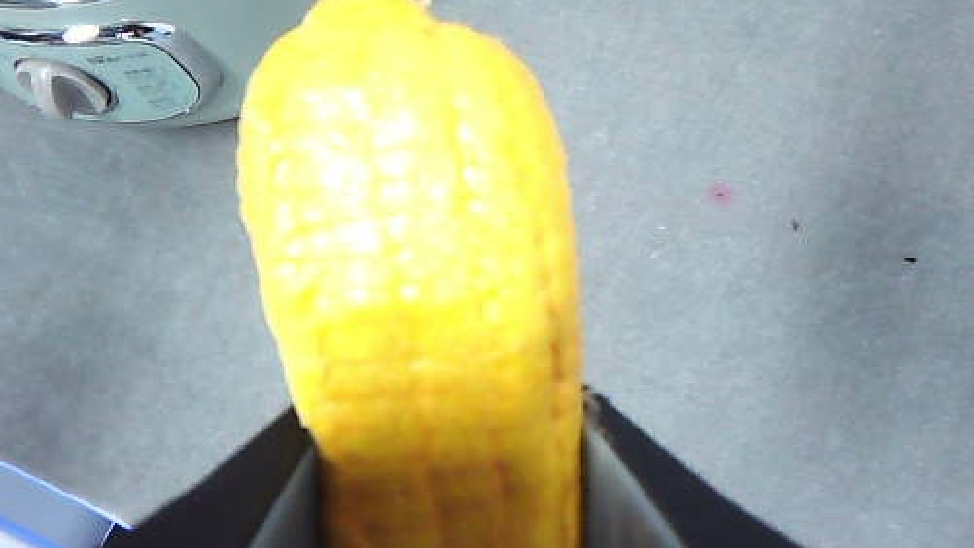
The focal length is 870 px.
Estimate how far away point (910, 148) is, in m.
0.43
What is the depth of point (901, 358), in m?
0.40
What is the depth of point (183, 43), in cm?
37.9
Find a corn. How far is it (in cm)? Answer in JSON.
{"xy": [405, 205], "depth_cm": 9.9}
